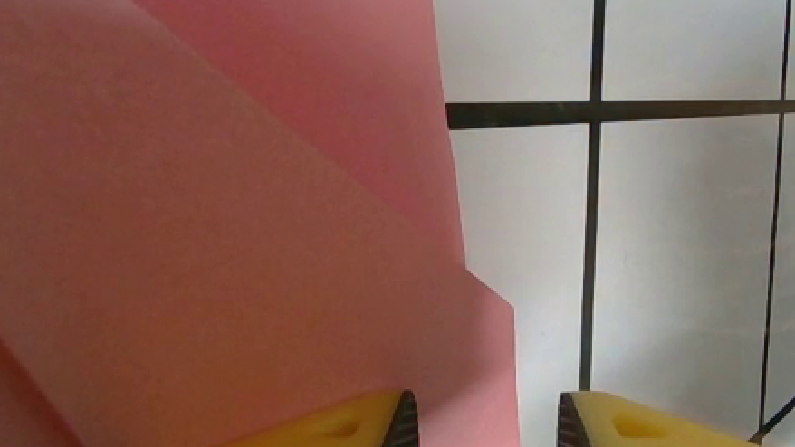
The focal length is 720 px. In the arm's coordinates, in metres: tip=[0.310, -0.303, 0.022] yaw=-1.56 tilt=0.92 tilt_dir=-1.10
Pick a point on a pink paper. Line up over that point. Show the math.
Pink paper: at (187, 279)
Where the gripper would land: (430, 400)
Gap right in the picture ≈ -0.036 m
Gap up in the picture ≈ 0.025 m
Picture right, in the arm's axes = (cos(yaw), sin(yaw)) = (cos(-1.56), sin(-1.56)) = (0.011, -1.000)
Picture up, in the arm's axes = (-sin(yaw), cos(yaw)) = (1.000, 0.011)
Move = gap right × picture right + gap up × picture up = -0.036 × (0.011, -1.000) + 0.025 × (1.000, 0.011) = (0.025, 0.036) m
Goal = tip + move = (0.310, -0.303) + (0.025, 0.036) = (0.335, -0.267) m
Length of the move = √(0.025² + 0.036²) = 0.044 m
Lined up to begin with (within 0.02 m)? 0.044 ≥ 0.02, so no
